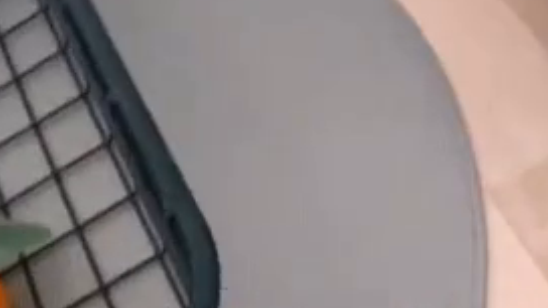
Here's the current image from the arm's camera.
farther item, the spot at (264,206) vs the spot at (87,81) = The spot at (87,81)
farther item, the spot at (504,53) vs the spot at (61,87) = The spot at (61,87)
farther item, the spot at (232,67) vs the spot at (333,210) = The spot at (232,67)
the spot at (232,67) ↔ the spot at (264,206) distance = 0.067 metres
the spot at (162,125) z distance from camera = 0.277 metres
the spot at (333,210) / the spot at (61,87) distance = 0.140 metres
